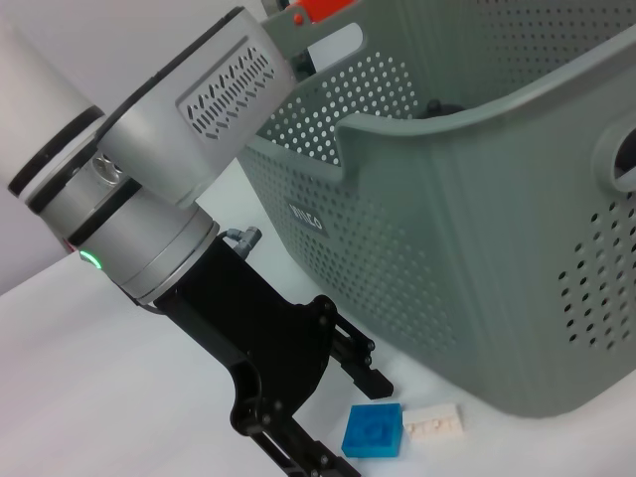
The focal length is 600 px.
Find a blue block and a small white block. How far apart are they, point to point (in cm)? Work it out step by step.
Blue block: at (374, 427), depth ≈ 35.7 cm
Small white block: at (438, 421), depth ≈ 34.4 cm
Gap across the image ≈ 3.6 cm
Depth gap = 35.7 − 34.4 = 1.3 cm
Straight-line distance = √(gap across the image² + depth gap²) = √(3.6² + 1.3²) = 3.8 cm
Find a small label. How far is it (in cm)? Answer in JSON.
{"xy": [303, 214], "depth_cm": 40.1}
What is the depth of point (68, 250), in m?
0.794
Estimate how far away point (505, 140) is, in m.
0.223
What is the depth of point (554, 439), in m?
0.319
